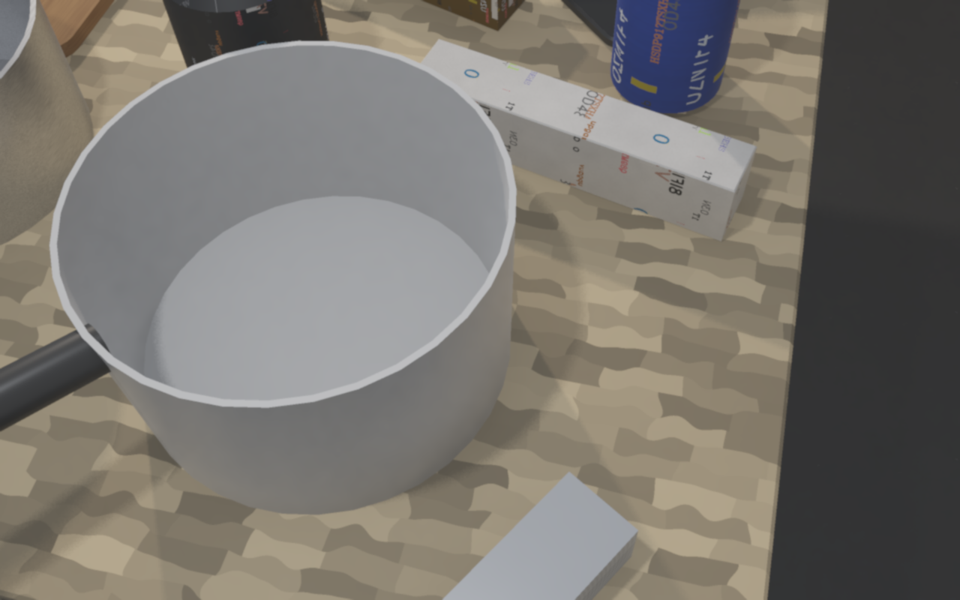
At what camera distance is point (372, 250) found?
0.562 meters

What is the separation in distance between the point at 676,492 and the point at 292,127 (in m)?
0.270

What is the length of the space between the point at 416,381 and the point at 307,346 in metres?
0.137

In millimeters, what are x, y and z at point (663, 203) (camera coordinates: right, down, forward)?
(101, -53, 561)

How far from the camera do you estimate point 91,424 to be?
51.3 cm

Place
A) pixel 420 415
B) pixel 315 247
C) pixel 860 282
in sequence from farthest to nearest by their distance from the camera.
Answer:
pixel 860 282 > pixel 315 247 > pixel 420 415

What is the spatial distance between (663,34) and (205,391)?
0.311 m

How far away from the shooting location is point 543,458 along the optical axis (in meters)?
0.495

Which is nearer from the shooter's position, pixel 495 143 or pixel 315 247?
pixel 495 143

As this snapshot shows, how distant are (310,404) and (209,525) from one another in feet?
0.431

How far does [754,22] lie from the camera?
65.9 cm

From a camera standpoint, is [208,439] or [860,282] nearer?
[208,439]

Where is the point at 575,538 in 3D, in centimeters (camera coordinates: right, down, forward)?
(4.1, 10.3, 43.8)

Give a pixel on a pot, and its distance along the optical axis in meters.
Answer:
[289, 274], 0.555 meters

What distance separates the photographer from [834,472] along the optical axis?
54.94 inches

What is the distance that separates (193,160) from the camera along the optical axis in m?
0.524

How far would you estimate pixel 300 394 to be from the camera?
514 millimetres

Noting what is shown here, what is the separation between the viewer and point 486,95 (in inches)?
22.46
